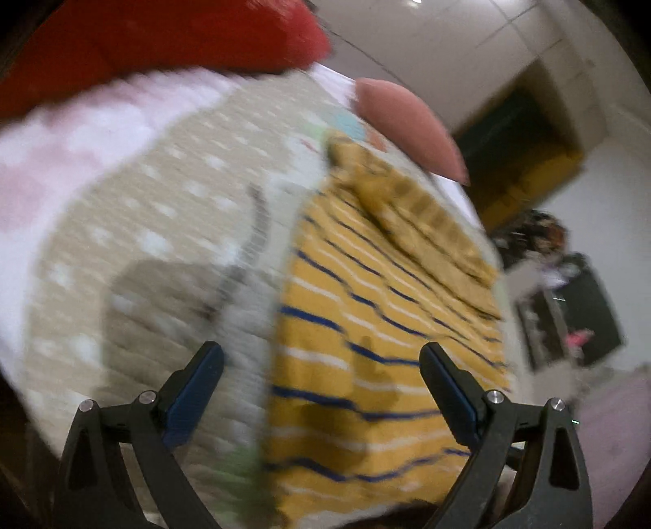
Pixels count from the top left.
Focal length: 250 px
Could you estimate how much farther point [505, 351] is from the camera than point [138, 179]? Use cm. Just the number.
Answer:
28.4
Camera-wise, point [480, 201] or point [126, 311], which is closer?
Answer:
point [126, 311]
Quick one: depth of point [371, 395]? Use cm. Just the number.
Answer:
14.3
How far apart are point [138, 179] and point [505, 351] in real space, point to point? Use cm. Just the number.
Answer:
61.1
